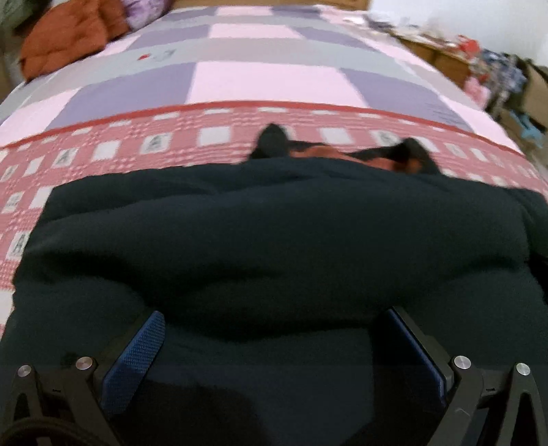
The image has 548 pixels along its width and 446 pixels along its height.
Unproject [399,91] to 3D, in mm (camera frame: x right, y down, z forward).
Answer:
(276, -313, 457)

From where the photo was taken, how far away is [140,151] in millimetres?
266

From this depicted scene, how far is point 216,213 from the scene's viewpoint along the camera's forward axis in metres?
0.100

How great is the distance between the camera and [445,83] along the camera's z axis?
61.9 cm

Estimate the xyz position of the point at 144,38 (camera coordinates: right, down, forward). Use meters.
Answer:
(-0.475, -0.696, 0.630)

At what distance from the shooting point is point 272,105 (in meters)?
0.340

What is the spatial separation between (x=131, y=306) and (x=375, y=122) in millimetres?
387

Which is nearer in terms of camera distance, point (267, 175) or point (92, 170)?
point (267, 175)

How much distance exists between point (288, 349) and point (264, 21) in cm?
112.9

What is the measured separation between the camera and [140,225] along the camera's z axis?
0.096 metres

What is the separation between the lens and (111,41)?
65.7 centimetres

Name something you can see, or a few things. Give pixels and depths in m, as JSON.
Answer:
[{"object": "red checked blanket", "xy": [102, 151], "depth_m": 0.265}, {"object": "large dark navy garment", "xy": [274, 240], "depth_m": 0.098}]

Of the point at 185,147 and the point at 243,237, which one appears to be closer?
the point at 243,237

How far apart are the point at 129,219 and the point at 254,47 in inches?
25.03

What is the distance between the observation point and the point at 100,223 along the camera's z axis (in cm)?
9.7

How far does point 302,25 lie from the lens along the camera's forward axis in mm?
785

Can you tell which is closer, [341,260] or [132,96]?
[341,260]

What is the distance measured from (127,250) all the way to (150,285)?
0.017 m
